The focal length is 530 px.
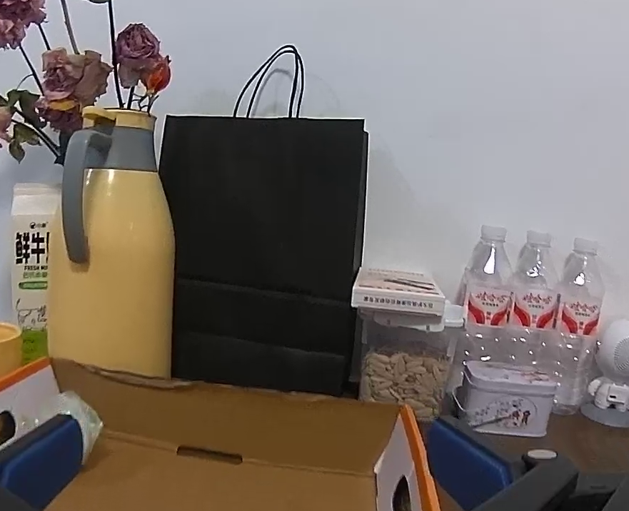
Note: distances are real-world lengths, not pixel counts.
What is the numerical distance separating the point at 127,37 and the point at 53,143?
19.5cm

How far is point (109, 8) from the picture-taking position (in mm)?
683

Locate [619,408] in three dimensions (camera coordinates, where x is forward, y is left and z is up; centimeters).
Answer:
(59.8, -40.9, -19.1)

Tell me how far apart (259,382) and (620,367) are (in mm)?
459

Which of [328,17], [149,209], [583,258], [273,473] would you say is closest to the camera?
[273,473]

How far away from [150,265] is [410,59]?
0.426 meters

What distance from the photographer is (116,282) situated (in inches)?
19.21

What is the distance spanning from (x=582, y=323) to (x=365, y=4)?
0.498 metres

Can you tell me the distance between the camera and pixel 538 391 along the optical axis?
0.539 meters

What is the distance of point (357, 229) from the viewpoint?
0.575 metres

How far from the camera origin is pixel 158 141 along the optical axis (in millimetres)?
709

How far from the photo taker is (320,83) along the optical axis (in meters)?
0.687

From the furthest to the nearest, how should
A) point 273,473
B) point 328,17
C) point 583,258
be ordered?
point 328,17
point 583,258
point 273,473

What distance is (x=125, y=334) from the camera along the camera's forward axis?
49.8cm

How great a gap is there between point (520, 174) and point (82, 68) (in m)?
0.549

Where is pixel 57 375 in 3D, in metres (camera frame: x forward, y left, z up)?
(0.438, 0.235, -0.109)

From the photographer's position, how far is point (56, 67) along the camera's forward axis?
1.689ft

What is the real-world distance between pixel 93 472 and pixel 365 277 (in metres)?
0.360

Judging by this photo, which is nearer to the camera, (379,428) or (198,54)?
(379,428)

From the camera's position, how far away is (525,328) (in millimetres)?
614

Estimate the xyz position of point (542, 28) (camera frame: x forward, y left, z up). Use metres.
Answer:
(0.629, -0.315, 0.309)

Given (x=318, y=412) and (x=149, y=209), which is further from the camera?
(x=149, y=209)

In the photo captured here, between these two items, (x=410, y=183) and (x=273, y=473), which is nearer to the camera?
(x=273, y=473)
